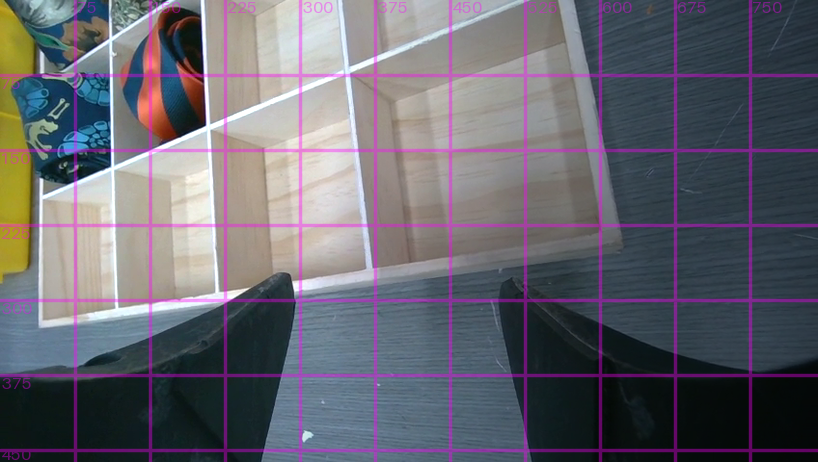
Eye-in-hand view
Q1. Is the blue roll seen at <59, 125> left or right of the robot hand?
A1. left

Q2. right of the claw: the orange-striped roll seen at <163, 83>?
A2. no

